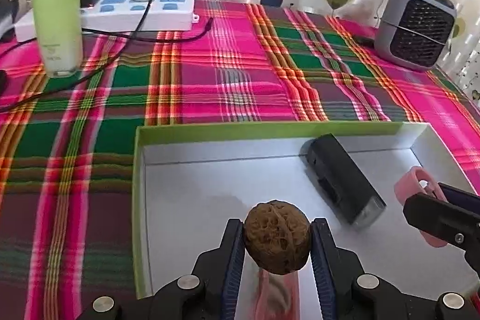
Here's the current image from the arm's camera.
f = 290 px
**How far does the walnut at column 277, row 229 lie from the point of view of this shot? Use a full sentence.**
From the lens, the walnut at column 277, row 229 is about 4 in away.

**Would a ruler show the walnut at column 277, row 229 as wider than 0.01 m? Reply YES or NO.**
YES

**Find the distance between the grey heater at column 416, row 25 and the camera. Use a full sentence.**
In camera coordinates, the grey heater at column 416, row 25 has a depth of 13 in.

